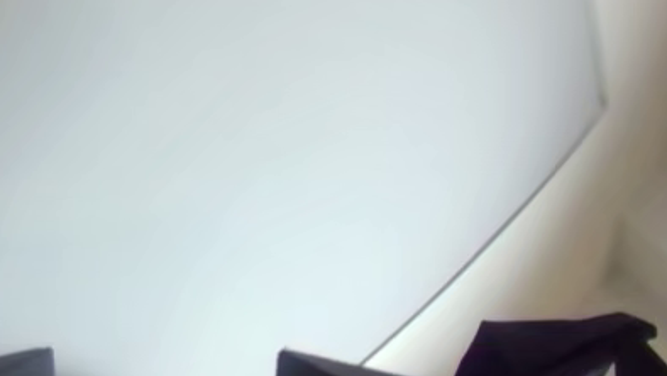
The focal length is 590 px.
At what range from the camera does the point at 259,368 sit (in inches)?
43.58

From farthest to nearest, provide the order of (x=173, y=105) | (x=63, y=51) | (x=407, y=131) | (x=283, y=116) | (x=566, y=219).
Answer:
(x=566, y=219) → (x=407, y=131) → (x=283, y=116) → (x=173, y=105) → (x=63, y=51)

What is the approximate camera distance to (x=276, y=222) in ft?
2.974

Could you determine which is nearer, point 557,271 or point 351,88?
point 351,88

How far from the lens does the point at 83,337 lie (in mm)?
807

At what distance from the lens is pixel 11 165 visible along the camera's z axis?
1.967 ft

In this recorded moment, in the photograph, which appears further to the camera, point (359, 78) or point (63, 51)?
point (359, 78)

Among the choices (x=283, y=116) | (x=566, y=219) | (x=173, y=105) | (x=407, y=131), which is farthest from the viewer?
(x=566, y=219)

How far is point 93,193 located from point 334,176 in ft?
1.256

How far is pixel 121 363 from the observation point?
0.886 meters

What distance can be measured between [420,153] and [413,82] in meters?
0.148

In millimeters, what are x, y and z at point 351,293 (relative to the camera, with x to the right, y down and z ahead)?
(39, 204, 1138)

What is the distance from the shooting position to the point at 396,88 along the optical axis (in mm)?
900

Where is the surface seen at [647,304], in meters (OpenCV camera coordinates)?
(1.235, 0.404, 1.980)

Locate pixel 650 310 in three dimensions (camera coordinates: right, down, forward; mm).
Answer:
(1242, 426, 1959)

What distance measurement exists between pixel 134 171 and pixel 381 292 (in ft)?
2.119

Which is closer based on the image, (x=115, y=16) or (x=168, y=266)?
(x=115, y=16)

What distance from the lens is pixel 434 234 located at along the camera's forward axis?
118.8 centimetres

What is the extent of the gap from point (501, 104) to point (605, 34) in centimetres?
38.2

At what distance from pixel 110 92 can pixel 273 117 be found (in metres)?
0.235

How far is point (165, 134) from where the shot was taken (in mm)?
705

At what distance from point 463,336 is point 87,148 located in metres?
1.222

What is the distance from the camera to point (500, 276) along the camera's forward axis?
1.493m
